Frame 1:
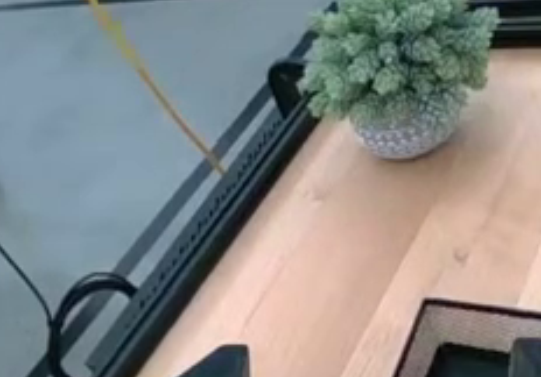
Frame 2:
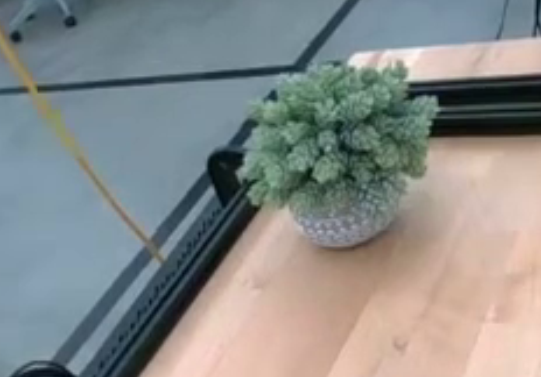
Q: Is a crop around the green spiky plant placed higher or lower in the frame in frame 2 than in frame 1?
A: lower
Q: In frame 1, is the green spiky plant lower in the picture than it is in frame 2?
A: no
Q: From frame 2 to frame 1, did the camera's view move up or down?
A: down
